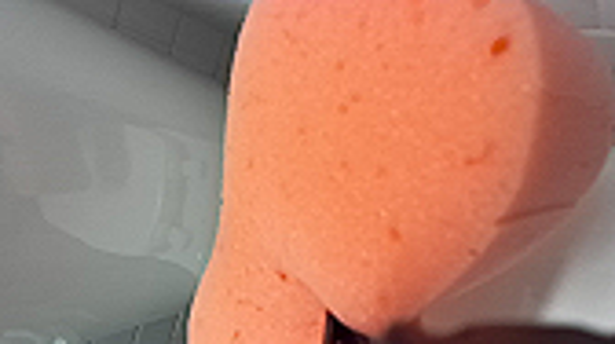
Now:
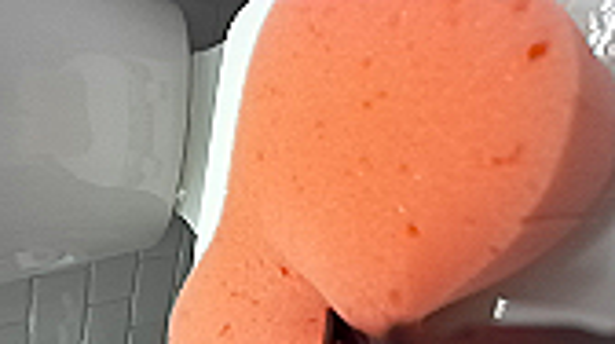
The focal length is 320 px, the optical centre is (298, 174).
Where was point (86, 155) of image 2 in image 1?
[121, 231]
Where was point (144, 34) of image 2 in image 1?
[190, 117]
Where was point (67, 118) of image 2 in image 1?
[111, 198]
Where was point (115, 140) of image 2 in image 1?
[150, 216]
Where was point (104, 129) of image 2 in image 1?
[142, 206]
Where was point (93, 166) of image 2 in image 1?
[126, 240]
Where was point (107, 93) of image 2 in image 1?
[151, 173]
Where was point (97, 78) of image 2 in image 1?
[143, 160]
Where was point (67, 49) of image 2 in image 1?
[122, 134]
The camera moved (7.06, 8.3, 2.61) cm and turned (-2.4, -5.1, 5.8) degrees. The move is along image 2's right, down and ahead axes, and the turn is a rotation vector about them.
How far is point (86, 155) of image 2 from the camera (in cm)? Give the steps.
In image 1: (121, 231)
Lens distortion: small
Corrected for the turn = (121, 231) rotated by (2.4, 5.1, -5.8) degrees = (163, 230)
Shift in x = 163 - 86 = 77 px
Pixels from centre = 163 - 298 = -135 px
Depth = (focal length * move right - pixels from centre * move ahead) / shift = (320 * 7.06 - (-135) * 2.61) / 77 = (2259.2 - (-352.35)) / 77 = 2611.55 / 77 = 33.9 cm
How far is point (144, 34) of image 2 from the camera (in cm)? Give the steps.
In image 1: (190, 117)
Lens distortion: small
Corrected for the turn = (190, 117) rotated by (2.4, 5.1, -5.8) degrees = (214, 114)
Shift in y = 114 - 34 = 80 px
Pixels from centre = 114 - 174 = -60 px
Depth = (focal length * move down - pixels from centre * move ahead) / shift = (320 * 8.3 - (-60) * 2.61) / 80 = (2656 - (-156.6)) / 80 = 2812.6 / 80 = 35.2 cm
